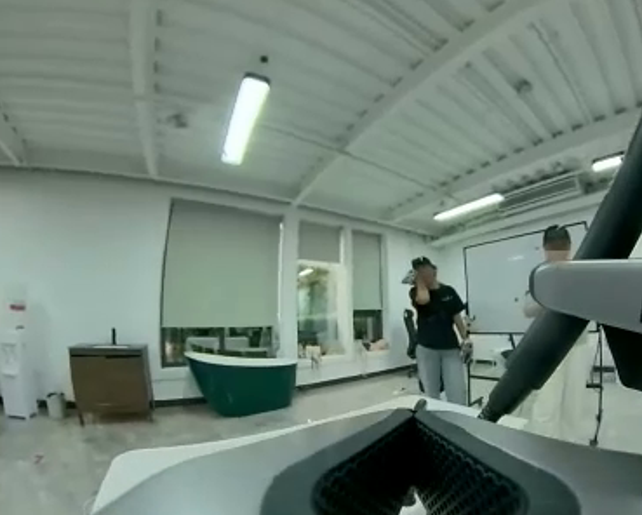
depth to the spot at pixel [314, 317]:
4.00m.
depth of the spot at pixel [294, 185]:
3.77m.
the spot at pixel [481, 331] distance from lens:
2.02m.
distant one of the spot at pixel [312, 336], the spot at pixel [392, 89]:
The spot at pixel [312, 336].
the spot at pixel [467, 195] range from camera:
3.55m.
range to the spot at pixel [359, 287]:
4.36m.
